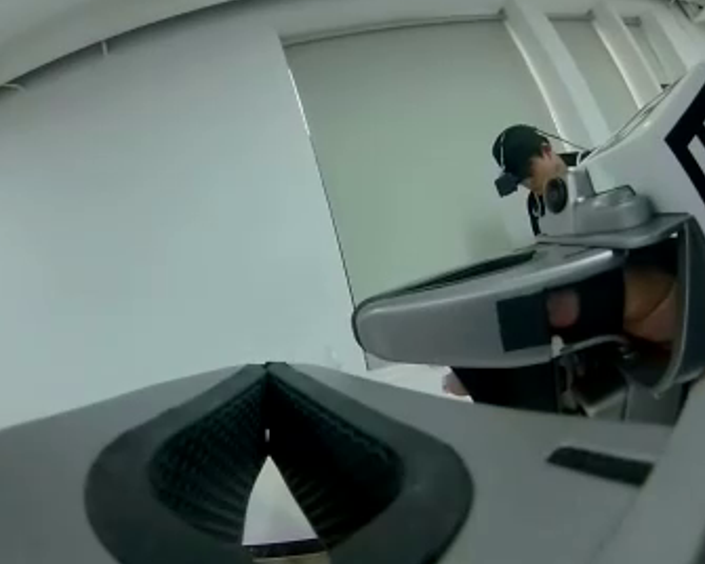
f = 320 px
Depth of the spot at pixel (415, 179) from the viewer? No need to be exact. about 1515 mm
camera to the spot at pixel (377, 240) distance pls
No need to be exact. about 1486 mm
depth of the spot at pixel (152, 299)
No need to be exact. about 1124 mm
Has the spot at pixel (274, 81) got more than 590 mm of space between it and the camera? yes
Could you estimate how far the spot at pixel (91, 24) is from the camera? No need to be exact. about 837 mm
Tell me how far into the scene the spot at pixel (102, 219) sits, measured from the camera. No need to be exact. about 1068 mm
